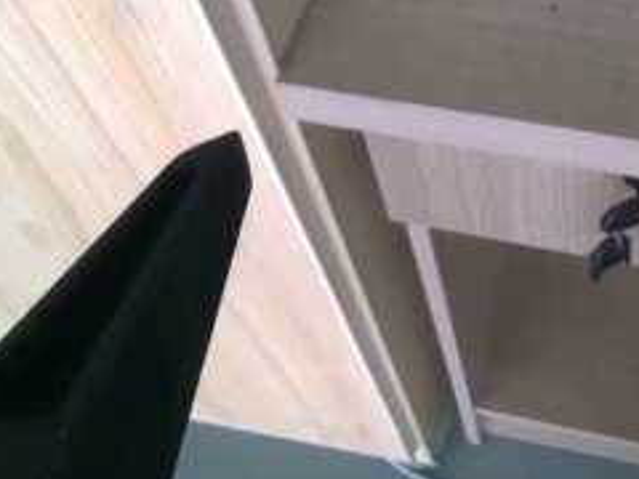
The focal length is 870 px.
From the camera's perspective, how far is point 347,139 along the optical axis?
0.506 metres

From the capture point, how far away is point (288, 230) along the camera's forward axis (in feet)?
1.731

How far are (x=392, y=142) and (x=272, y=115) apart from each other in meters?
0.064

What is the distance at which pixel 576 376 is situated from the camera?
3.038ft

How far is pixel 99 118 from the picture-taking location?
473 mm

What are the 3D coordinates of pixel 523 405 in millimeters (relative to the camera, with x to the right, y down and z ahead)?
(223, 182, 927)

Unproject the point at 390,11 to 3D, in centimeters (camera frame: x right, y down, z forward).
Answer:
(3.6, -11.2, 42.7)

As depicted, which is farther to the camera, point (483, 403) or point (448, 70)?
point (483, 403)

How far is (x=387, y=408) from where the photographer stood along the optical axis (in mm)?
815

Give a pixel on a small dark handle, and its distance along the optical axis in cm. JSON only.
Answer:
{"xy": [619, 219], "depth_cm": 39.7}

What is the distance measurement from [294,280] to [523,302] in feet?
1.483

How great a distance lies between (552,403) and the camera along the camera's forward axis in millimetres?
921

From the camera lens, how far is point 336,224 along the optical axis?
1.794 feet

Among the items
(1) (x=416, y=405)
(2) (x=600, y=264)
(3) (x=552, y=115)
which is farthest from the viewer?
(1) (x=416, y=405)

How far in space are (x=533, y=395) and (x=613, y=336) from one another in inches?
4.42

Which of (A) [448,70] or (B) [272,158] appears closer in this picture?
(A) [448,70]

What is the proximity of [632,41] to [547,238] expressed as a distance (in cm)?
14.0

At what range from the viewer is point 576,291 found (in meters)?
0.970
